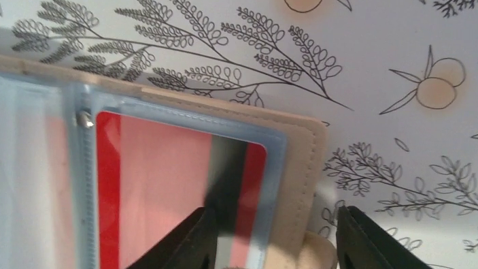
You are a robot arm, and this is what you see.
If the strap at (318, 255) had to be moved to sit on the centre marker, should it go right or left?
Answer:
left
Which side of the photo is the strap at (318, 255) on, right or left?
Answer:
right
